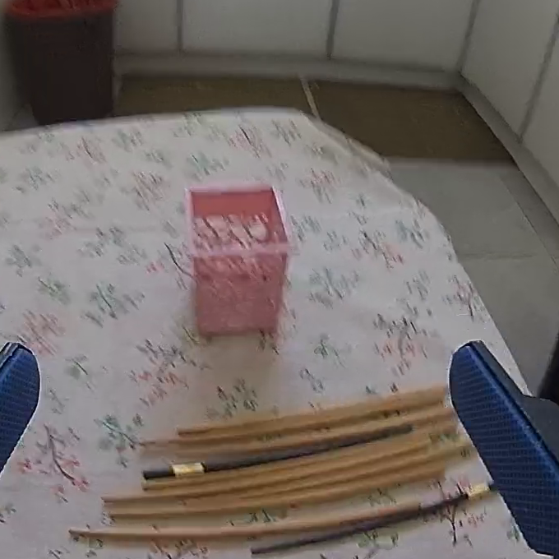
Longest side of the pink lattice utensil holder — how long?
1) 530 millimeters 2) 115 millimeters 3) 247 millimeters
2
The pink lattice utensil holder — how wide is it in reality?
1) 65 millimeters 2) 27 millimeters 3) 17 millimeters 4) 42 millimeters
1
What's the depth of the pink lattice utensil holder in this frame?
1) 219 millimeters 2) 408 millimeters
2
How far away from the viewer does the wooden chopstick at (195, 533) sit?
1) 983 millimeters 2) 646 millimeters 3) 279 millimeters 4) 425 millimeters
3
